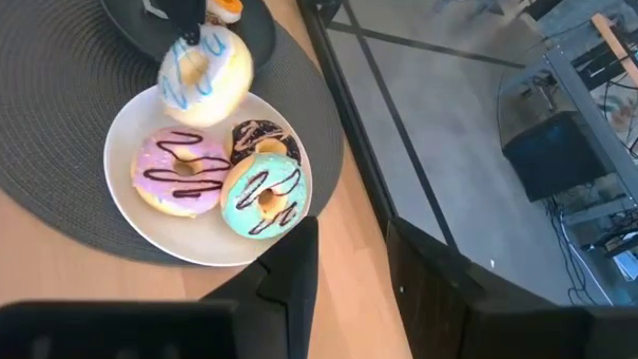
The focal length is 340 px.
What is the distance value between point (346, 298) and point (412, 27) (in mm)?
2849

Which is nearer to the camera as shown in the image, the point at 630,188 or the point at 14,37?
the point at 14,37

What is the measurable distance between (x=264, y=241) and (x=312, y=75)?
0.264 metres

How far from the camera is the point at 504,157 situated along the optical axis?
2.613 m

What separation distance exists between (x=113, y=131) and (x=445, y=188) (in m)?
2.018

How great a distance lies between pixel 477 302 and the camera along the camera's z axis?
2.35 inches

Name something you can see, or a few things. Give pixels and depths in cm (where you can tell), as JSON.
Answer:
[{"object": "teal donut", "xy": [263, 196], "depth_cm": 31.6}, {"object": "pink donut", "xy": [180, 173], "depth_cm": 30.0}, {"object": "black disc", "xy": [145, 23], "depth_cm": 37.2}, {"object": "orange donut", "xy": [228, 3]}]

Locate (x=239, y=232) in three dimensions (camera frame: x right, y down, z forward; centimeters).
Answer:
(-7.2, 4.8, 31.3)

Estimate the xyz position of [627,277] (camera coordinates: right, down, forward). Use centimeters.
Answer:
(234.2, 74.0, 251.7)

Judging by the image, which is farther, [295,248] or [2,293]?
[2,293]

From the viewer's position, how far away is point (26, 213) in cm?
25.9

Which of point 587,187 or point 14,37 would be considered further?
point 587,187

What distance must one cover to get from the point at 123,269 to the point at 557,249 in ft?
9.519

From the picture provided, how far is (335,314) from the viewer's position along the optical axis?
1.164 feet

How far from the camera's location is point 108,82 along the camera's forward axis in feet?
1.082

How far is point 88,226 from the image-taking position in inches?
10.79

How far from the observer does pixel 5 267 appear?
0.790 feet

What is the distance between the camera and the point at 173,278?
0.956ft
